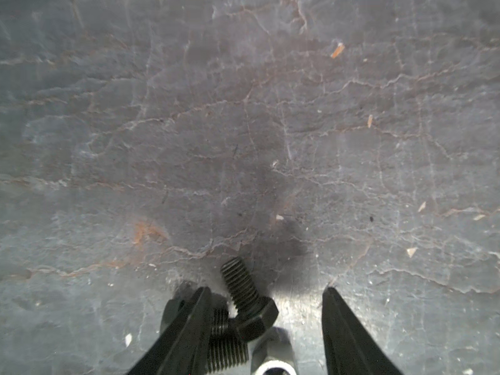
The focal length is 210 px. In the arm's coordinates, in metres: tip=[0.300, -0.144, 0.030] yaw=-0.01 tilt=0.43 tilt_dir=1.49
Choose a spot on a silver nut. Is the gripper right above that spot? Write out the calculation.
Silver nut: pixel (273, 357)
Spot straight below the gripper: (261, 276)
Error right in the picture ≈ 0.006 m
Error up in the picture ≈ -0.035 m
Picture right, in the arm's axes = (cos(yaw), sin(yaw)) = (cos(-0.01), sin(-0.01)) = (1.000, -0.010)
Picture up, in the arm's axes = (-sin(yaw), cos(yaw)) = (0.010, 1.000)
Move = error right * picture right + error up * picture up = 0.006 * (1.000, -0.010) + (-0.035) * (0.010, 1.000) = (0.006, -0.035) m
New position = tip + move = (0.300, -0.144) + (0.006, -0.035) = (0.306, -0.179) m
Length of the move = sqrt(0.006^2 + (-0.035)^2) = 0.036 m
Lined up (within 0.02 m)? 0.036 >= 0.02, so no
